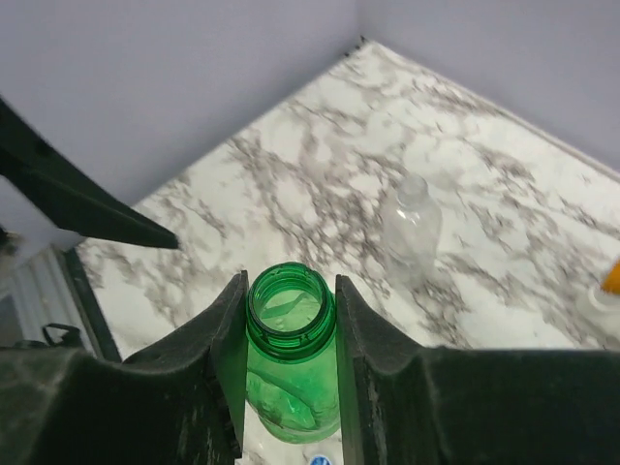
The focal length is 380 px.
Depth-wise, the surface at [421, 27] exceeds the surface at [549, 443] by 635 mm.
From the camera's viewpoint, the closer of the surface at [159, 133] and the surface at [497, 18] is the surface at [497, 18].
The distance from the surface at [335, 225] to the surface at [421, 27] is 393 mm.
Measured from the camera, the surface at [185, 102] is 661 mm away.
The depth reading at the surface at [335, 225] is 586 mm.
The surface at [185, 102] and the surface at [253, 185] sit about 189 mm from each other.
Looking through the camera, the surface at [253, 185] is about 659 mm away.
